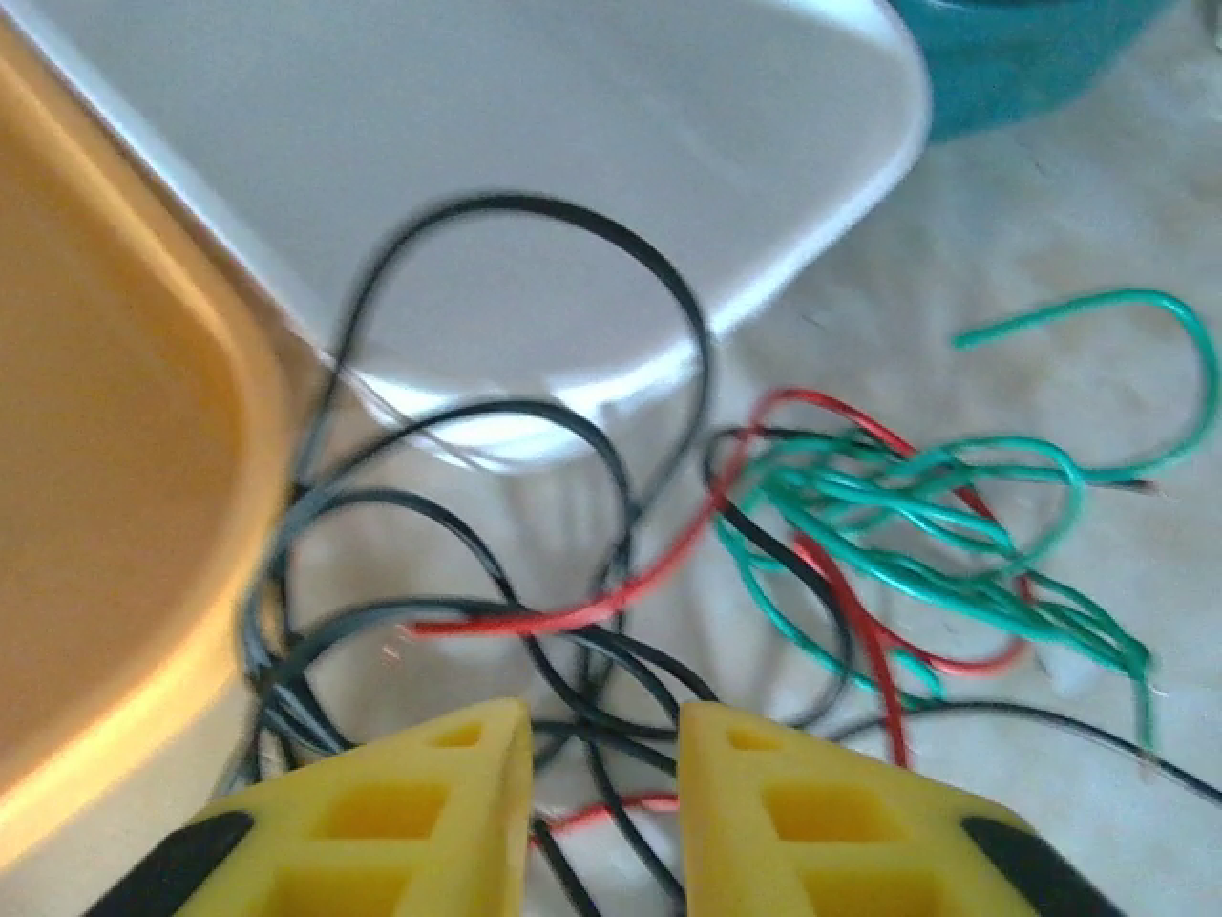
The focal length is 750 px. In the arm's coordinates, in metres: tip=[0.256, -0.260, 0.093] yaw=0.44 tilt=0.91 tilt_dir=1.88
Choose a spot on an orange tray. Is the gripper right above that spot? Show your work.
Orange tray: pixel (142, 392)
Where the gripper would land: (546, 774)
Error right in the picture ~ -0.103 m
Error up in the picture ~ 0.084 m
Picture right, in the arm's axes = (cos(yaw), sin(yaw)) = (cos(0.44), sin(0.44)) = (0.905, 0.426)
Picture up, in the arm's axes = (-sin(yaw), cos(yaw)) = (-0.426, 0.905)
Move = error right * picture right + error up * picture up = -0.103 * (0.905, 0.426) + 0.084 * (-0.426, 0.905) = (-0.129, 0.032) m
New position = tip + move = (0.256, -0.260) + (-0.129, 0.032) = (0.127, -0.228) m
Length of the move = sqrt((-0.129)**2 + 0.032**2) = 0.133 m
Lined up (within 0.02 m)? 0.133 >= 0.02, so no
